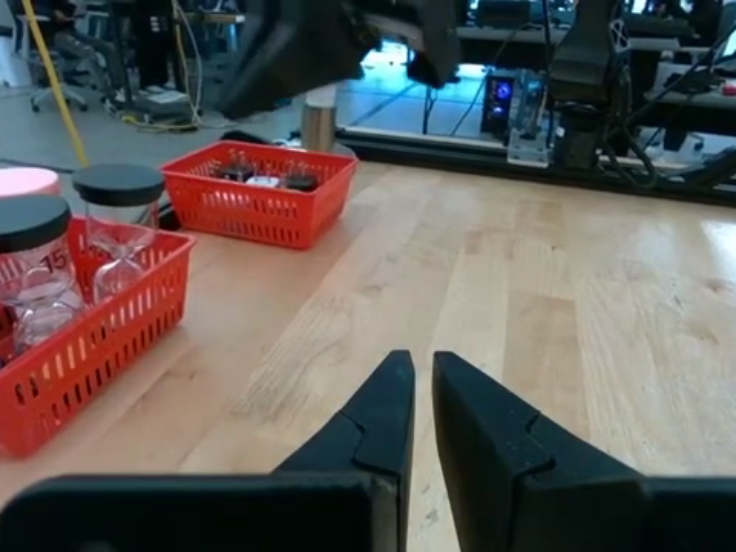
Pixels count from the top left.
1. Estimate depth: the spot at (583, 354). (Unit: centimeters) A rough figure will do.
31 cm, roughly.
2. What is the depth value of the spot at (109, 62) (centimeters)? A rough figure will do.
About 394 cm from the camera.
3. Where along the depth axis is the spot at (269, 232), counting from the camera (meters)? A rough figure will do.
That's 0.42 m.
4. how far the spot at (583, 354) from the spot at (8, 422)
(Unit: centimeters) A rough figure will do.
About 31 cm.
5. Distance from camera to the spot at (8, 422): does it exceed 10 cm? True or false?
True
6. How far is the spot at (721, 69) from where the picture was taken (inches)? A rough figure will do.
About 39 in.
